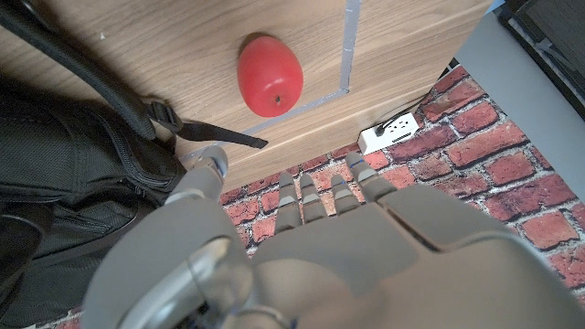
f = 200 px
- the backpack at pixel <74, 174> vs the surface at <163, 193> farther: the surface at <163, 193>
